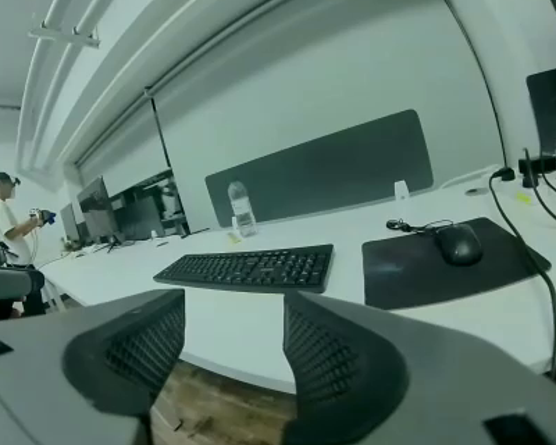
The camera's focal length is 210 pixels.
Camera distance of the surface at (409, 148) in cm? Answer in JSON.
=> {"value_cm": 56.1}
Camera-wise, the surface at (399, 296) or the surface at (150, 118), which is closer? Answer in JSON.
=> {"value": "surface at (399, 296)"}
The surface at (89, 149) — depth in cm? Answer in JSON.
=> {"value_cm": 163.9}
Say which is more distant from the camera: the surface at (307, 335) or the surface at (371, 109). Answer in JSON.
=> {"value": "surface at (371, 109)"}
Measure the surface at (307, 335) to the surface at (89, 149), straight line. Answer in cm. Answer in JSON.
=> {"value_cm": 270.9}
